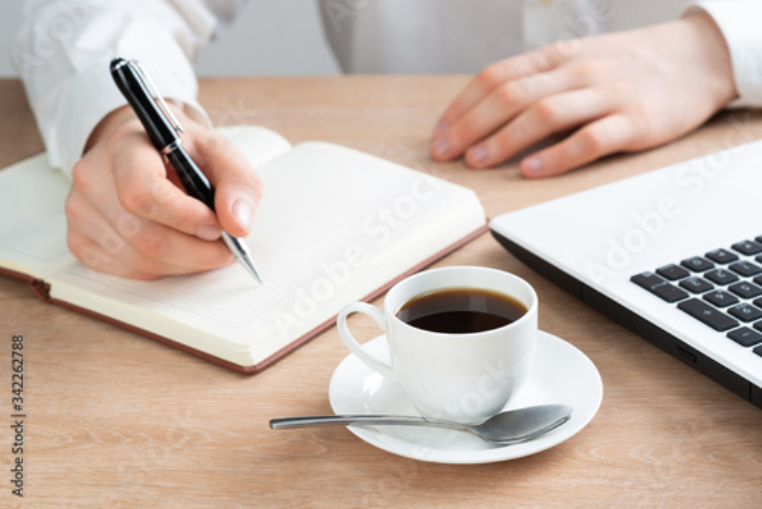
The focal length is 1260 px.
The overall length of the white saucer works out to 4.6 in.
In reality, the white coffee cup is 2.5 in wide.
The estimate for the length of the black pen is 5.4 in.
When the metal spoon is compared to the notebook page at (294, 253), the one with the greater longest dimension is the notebook page.
